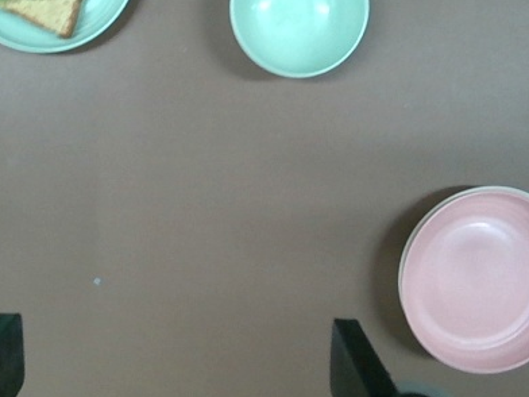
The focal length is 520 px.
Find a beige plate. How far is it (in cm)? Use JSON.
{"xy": [444, 201], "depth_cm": 55.2}
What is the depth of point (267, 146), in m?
0.571
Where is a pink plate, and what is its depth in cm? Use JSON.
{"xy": [487, 277], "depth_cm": 57.0}
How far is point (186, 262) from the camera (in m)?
0.581
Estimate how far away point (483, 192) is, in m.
0.547
